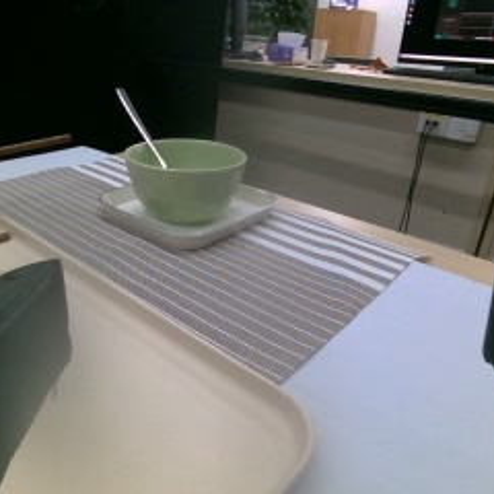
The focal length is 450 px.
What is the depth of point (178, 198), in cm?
41.3
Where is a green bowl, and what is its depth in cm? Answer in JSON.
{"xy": [186, 192], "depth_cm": 40.9}
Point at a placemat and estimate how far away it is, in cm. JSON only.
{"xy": [270, 289], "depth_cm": 35.3}
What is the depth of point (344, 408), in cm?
24.3
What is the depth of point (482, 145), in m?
1.326
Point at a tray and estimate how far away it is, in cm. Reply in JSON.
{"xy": [165, 420], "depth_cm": 22.7}
